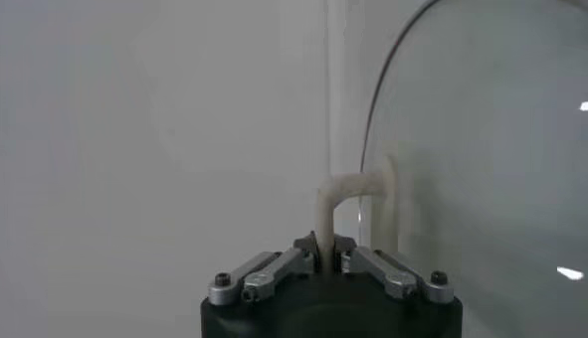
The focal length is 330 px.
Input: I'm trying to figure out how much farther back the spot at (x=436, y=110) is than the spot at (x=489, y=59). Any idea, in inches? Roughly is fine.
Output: about 2 in
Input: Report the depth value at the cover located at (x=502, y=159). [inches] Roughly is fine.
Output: about 6 in
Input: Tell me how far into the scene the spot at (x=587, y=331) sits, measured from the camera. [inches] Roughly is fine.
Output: about 4 in
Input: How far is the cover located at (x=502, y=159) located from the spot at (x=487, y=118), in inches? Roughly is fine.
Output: about 1 in
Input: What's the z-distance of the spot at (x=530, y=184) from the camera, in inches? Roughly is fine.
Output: about 5 in
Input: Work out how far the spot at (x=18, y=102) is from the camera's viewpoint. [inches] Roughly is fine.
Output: about 20 in
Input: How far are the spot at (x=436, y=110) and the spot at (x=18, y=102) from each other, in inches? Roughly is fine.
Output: about 23 in
